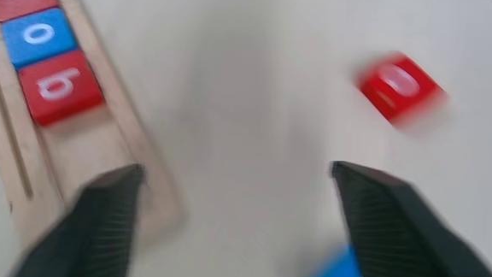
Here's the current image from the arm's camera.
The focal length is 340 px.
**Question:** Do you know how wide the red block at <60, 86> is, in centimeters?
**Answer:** around 3.4 cm

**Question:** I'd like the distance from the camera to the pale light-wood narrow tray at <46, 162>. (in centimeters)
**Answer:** around 15.7 cm

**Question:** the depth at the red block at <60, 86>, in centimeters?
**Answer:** around 17.2 cm

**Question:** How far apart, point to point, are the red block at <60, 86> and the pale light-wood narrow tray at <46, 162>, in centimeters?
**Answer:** around 4.1 cm

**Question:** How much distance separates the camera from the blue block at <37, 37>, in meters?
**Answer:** around 0.188 m

